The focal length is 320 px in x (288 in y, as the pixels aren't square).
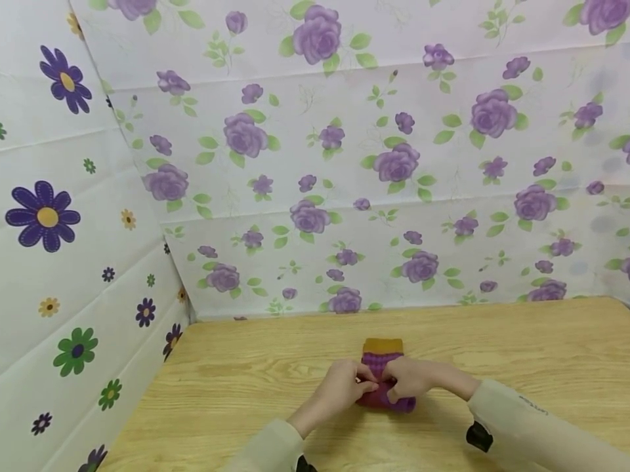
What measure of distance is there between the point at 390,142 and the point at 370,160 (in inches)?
2.03

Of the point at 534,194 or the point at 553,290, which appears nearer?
the point at 534,194

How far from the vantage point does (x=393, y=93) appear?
1.844 feet

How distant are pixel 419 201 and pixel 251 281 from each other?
0.430 meters

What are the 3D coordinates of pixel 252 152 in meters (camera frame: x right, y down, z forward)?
(-0.121, -0.180, 0.628)

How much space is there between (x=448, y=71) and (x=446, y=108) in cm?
6.4

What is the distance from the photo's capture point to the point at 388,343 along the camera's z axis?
0.637m

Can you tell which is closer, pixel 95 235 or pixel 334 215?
pixel 95 235

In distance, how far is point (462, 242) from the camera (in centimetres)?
67.8

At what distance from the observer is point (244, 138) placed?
2.019 ft

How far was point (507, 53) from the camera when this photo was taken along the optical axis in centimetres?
52.4

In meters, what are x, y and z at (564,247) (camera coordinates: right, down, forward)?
(0.533, 0.027, 0.667)

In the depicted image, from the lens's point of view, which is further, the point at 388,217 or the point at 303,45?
the point at 388,217

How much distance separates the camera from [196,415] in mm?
596

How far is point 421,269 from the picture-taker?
28.38 inches

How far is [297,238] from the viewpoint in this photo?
710 mm

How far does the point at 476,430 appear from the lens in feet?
1.368

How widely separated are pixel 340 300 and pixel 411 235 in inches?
9.46

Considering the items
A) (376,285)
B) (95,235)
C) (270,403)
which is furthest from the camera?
(376,285)

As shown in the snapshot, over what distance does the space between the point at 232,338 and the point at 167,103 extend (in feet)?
1.843

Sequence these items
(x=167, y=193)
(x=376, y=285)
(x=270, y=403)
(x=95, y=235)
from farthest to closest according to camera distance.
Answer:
(x=376, y=285) > (x=167, y=193) > (x=270, y=403) > (x=95, y=235)

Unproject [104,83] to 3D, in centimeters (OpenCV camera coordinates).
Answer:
(-34.9, -28.3, 55.3)

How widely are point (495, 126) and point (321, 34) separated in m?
0.352
